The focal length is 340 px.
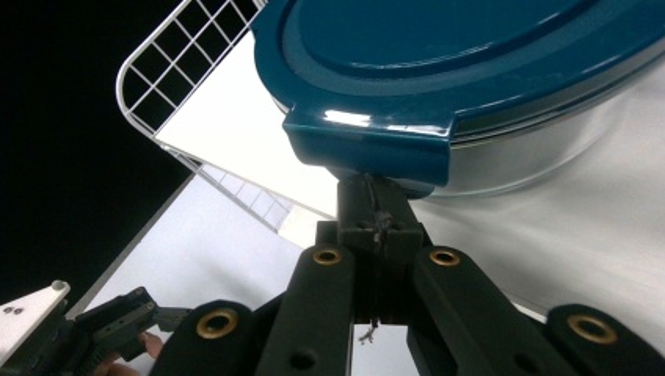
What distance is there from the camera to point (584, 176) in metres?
0.126

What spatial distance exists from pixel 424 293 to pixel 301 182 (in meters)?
0.121

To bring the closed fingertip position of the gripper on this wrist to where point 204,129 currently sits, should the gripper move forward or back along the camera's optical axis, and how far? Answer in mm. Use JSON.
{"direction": "forward", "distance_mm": 135}

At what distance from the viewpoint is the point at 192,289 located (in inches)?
17.17

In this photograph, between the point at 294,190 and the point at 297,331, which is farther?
the point at 294,190

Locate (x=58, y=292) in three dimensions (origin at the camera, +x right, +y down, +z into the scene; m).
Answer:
(-0.195, 0.075, 0.241)

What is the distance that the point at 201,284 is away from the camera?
43.4 cm

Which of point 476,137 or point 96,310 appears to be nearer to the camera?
point 476,137

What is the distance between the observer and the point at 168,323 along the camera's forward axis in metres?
0.288

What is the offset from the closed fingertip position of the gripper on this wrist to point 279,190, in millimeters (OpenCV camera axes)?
(-37, -5, 71)

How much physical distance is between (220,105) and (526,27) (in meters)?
0.225

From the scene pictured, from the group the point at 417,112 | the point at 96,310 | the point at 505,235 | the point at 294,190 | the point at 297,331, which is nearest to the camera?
the point at 297,331

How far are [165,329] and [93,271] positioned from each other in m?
1.149

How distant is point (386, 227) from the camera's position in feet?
0.245

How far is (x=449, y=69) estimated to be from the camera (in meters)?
0.076

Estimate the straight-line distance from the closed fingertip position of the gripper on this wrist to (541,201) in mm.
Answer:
71

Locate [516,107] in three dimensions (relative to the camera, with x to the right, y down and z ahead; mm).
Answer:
(36, -15, 65)

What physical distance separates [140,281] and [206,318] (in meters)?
0.509

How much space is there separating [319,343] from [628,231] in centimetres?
11.7

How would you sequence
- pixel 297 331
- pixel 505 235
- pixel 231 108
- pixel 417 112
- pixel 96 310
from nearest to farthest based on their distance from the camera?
pixel 297 331, pixel 417 112, pixel 505 235, pixel 231 108, pixel 96 310

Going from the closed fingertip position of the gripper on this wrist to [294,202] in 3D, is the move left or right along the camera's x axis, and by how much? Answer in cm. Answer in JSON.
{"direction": "left", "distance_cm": 2.9}

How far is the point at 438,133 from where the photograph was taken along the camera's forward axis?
6.9 cm

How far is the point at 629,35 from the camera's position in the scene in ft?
0.199

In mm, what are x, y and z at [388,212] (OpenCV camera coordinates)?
(13, 6, 79)

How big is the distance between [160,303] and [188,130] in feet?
0.974

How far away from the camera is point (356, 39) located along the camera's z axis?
0.092 metres

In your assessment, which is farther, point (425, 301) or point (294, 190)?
point (294, 190)
